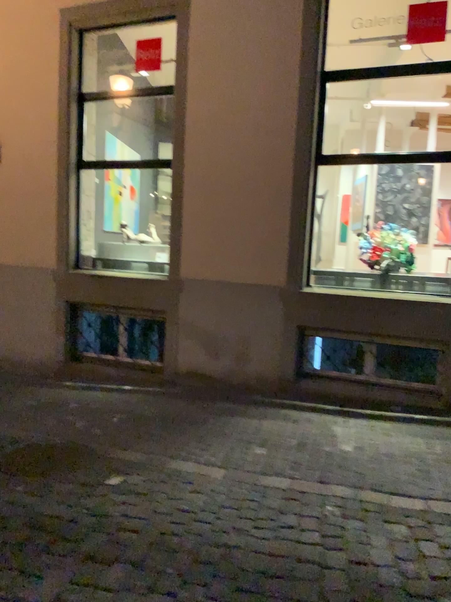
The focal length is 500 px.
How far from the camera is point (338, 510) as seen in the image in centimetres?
298

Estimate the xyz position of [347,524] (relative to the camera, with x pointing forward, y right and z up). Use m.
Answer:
(2.81, 0.69, -1.30)

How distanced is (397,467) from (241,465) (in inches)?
43.6

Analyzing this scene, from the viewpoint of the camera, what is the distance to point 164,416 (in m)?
4.84

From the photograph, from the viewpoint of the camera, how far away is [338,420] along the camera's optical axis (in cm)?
453

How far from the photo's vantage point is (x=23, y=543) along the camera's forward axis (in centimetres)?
260

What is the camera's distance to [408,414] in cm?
470

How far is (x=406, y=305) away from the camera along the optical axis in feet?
16.0

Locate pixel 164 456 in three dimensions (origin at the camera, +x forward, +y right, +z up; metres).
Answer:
(3.83, -0.46, -1.24)

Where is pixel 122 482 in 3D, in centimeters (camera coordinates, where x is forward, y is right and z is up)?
(337, -69, -127)

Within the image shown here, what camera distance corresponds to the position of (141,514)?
9.49 ft

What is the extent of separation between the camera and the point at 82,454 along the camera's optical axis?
12.9ft

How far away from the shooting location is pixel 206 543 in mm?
2596

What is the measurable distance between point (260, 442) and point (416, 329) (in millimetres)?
1986

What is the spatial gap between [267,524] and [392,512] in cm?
77
